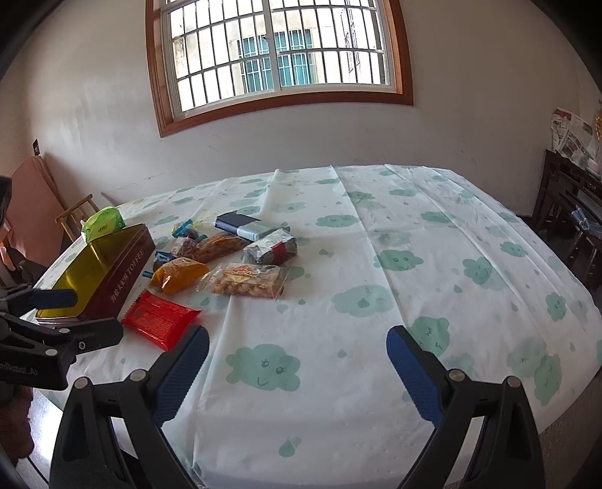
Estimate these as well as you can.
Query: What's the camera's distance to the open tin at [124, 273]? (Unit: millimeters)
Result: It's roughly 276 millimeters from the lens.
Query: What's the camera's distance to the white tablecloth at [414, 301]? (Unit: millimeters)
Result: It's roughly 217 millimeters from the lens.
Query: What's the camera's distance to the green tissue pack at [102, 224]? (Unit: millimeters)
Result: It's roughly 453 millimeters from the lens.
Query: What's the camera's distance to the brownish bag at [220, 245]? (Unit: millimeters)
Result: It's roughly 320 millimeters from the lens.
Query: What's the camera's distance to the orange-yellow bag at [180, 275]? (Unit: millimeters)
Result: It's roughly 262 millimeters from the lens.
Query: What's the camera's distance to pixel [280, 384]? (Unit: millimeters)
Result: It's roughly 166 millimeters from the lens.
